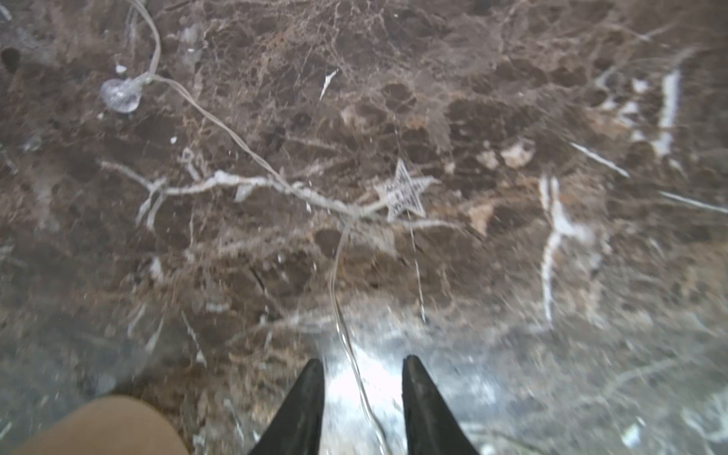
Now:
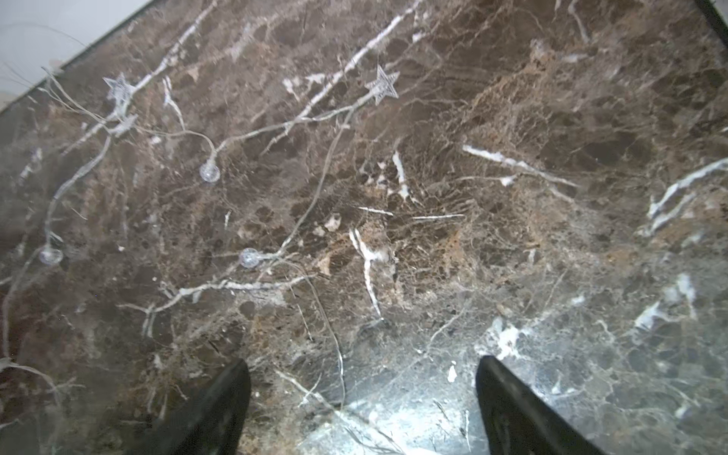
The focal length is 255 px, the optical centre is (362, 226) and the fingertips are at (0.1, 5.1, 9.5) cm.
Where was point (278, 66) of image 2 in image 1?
out of view
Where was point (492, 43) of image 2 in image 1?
out of view
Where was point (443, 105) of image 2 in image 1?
out of view
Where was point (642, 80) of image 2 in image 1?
out of view
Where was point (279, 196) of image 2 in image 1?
[434, 76]
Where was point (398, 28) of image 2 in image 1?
out of view
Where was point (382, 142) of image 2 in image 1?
[655, 44]
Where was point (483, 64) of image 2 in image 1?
out of view
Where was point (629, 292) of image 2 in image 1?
out of view
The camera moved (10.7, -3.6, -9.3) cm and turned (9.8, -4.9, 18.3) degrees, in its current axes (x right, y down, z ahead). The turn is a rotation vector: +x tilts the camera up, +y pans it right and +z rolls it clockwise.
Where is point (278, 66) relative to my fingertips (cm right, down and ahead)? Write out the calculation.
Same point in image 1: out of view, so can't triangulate
Estimated depth ≈ 25.2 cm
Right of the camera ≈ -8.4 cm
Down from the camera ≈ -14.8 cm
From the fingertips = (right, down, depth) − fingertips = (-8.4, -14.8, 25.2) − (0.1, 5.1, 9.5) = (-8.5, -19.9, 15.7) cm
Between the fingers? no
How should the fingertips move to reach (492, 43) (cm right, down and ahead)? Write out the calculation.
Same point in image 1: out of view, so can't triangulate
Estimated depth ≈ 20.8 cm
Right of the camera ≈ 10.6 cm
Down from the camera ≈ -13.9 cm
From the fingertips = (right, down, depth) − fingertips = (10.6, -13.9, 20.8) − (0.1, 5.1, 9.5) = (10.5, -19.0, 11.3) cm
Between the fingers? no
